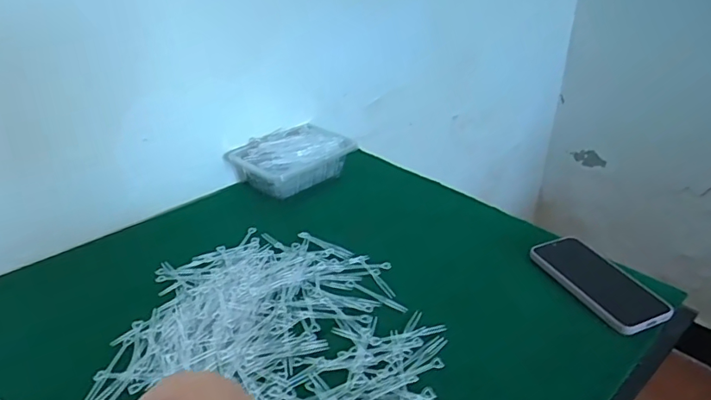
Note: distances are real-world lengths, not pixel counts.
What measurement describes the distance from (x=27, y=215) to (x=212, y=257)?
31.0 centimetres

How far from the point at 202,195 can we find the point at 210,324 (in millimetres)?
317

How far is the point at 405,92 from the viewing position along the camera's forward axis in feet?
3.829

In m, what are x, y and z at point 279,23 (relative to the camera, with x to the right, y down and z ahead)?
(-0.127, -0.294, 0.874)

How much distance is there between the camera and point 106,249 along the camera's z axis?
2.504 ft

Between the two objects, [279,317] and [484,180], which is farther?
[484,180]

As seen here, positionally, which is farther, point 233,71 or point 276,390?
point 233,71

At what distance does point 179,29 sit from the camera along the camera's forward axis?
82.1cm

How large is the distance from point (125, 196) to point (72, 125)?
0.429 feet

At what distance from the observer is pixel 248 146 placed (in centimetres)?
82.4

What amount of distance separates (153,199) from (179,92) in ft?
0.564

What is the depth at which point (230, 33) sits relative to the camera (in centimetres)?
84.3

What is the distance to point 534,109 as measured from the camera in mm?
1396

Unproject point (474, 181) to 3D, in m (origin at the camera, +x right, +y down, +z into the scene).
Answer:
(0.312, -0.049, 1.380)

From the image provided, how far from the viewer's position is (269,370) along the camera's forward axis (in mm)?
511

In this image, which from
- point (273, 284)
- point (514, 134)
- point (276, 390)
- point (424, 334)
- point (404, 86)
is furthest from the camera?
point (514, 134)

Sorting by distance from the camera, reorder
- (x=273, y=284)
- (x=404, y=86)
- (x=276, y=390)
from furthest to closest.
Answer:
(x=404, y=86), (x=273, y=284), (x=276, y=390)

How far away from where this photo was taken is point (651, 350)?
0.532 metres

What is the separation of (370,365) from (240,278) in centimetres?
19.7

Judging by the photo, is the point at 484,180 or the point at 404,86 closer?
the point at 404,86

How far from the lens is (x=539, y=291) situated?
0.618m

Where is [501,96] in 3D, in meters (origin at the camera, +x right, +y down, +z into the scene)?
(0.342, -0.243, 1.226)

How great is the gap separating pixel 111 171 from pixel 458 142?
778 millimetres
